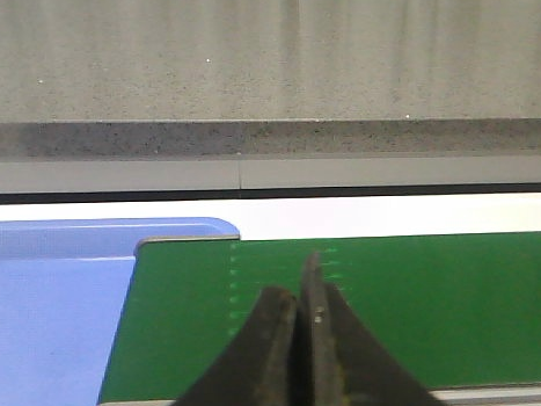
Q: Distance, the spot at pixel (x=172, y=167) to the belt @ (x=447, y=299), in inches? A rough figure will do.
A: About 13 inches apart.
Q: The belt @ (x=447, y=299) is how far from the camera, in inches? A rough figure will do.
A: Looks like 15 inches.
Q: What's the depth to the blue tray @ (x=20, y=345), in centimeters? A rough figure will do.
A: Looks like 44 centimeters.
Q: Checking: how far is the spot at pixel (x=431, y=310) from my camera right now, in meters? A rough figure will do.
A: Maybe 0.38 meters.
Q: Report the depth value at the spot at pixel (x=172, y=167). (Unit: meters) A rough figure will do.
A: It's 0.61 meters away.
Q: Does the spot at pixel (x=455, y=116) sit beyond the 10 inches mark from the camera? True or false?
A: true
